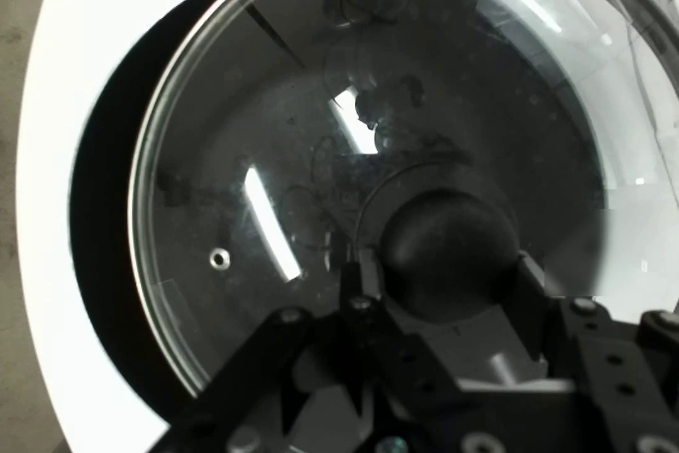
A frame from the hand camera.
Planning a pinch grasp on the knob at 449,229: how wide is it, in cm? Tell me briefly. Measured across, the knob at 449,229 comes to 4.3 cm.
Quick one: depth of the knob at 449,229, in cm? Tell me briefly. From where the picture was taken, the knob at 449,229 is about 15.6 cm away.
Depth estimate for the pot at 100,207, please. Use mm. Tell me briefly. In camera coordinates, the pot at 100,207 has a depth of 218 mm.
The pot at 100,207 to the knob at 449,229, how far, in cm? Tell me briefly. A string stretched from the pot at 100,207 to the knob at 449,229 would measure 16.4 cm.
